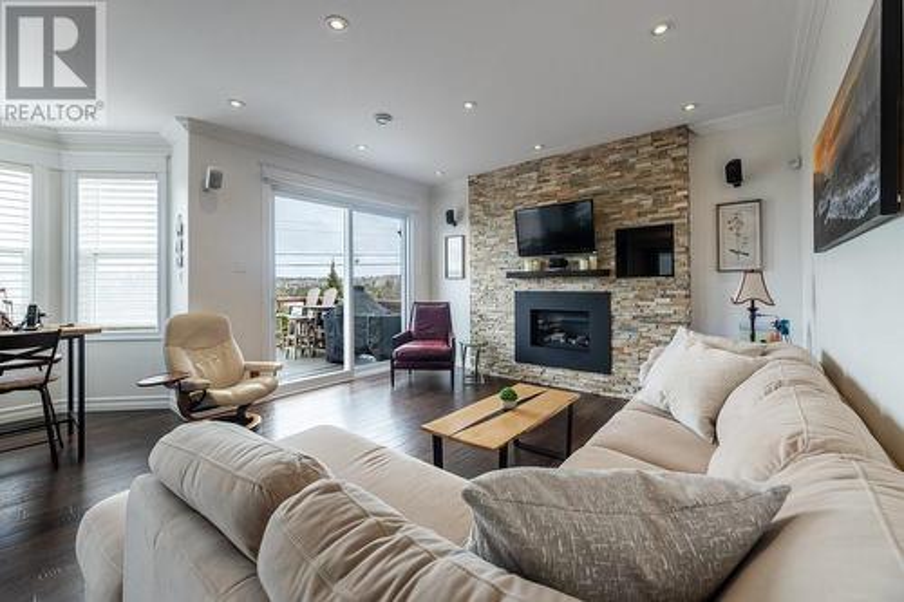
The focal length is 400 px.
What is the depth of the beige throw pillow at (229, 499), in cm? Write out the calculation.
Opposite edges: (155, 443), (263, 536)
Physical size ≈ 27.8 cm
Apparent size = sqrt((263 - 155)^2 + (536 - 443)^2) = 143 px
Depth = focal length * physical size / apparent size = 400 * 27.8 / 143 = 77.8 cm
